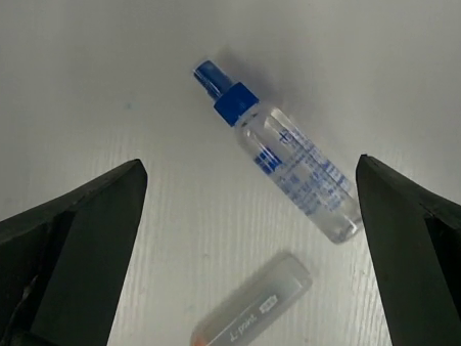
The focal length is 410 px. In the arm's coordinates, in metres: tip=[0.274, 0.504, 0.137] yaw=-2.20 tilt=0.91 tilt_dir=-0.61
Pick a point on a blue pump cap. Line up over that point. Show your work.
Blue pump cap: at (234, 99)
Going straight down, the gripper lands at: (259, 151)
Error right in the image ≈ -0.014 m
Error up in the image ≈ 0.029 m
Image right, in the arm's axes = (cos(yaw), sin(yaw)) = (cos(-2.20), sin(-2.20)) = (-0.589, -0.808)
Image up, in the arm's axes = (-sin(yaw), cos(yaw)) = (0.808, -0.589)
Move = error right × image right + error up × image up = -0.014 × (-0.589, -0.808) + 0.029 × (0.808, -0.589) = (0.032, -0.006) m
Target = tip + move = (0.274, 0.504) + (0.032, -0.006) = (0.306, 0.498) m
Length of the move = √(0.032² + (-0.006)²) = 0.033 m
Lined up before moving (within 0.02 m)? 0.033 ≥ 0.02, so no
